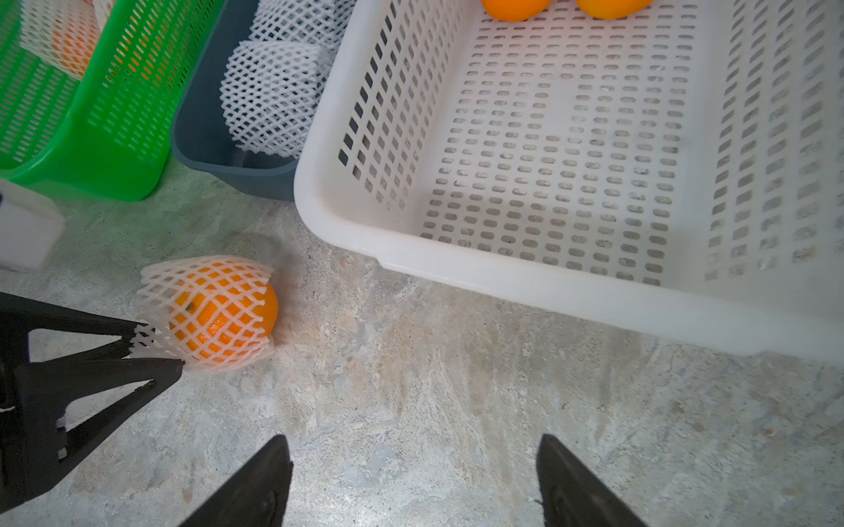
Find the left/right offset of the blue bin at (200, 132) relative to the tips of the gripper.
left 0.196 meters
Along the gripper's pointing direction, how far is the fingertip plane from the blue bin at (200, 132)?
approximately 0.238 meters
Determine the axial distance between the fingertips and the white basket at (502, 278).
approximately 0.049 meters
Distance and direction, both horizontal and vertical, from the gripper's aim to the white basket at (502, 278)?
right 0.038 meters, then up 0.032 meters
